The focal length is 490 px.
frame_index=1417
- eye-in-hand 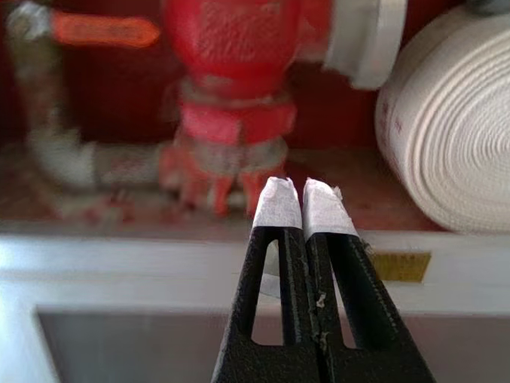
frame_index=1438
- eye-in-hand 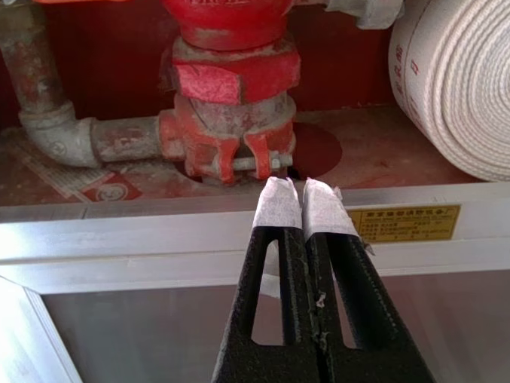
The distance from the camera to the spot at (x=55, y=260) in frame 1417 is 37.8 centimetres.
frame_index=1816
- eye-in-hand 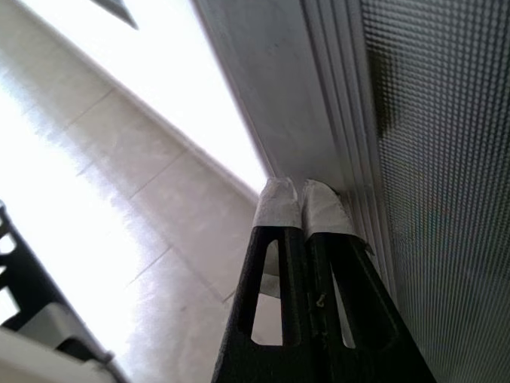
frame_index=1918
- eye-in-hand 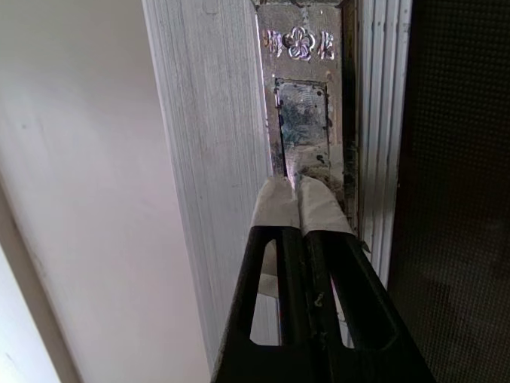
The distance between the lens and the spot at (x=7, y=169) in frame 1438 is 43.3 centimetres.
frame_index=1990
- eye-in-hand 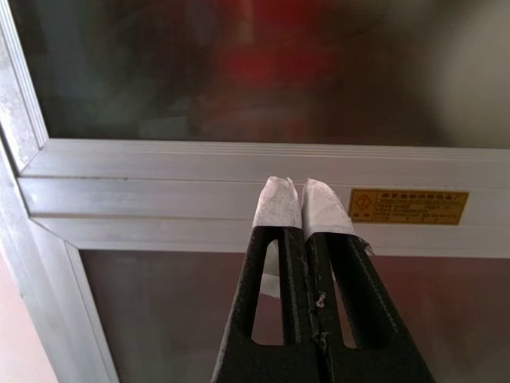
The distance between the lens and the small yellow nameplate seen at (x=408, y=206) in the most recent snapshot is 39.0 centimetres.
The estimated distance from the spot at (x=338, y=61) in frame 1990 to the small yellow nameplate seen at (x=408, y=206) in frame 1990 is 13.3 centimetres.
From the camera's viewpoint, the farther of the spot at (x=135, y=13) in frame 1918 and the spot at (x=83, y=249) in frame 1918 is the spot at (x=83, y=249) in frame 1918.
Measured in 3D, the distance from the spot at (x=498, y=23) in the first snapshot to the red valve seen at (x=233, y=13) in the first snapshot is 18.2 centimetres.
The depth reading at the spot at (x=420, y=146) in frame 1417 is 36.6 centimetres.
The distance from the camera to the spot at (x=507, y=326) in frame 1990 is 47.7 centimetres.
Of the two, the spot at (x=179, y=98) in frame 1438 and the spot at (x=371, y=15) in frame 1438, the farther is the spot at (x=179, y=98) in frame 1438.
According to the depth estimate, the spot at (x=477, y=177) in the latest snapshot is 37.4 centimetres from the camera.
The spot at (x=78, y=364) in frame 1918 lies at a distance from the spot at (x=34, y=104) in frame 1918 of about 60.1 centimetres.
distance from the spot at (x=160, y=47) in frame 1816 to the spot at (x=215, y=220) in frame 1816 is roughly 63.1 centimetres
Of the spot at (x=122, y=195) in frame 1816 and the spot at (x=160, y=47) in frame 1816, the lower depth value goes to the spot at (x=160, y=47) in frame 1816.
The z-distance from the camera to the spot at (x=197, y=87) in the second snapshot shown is 34.6 centimetres.
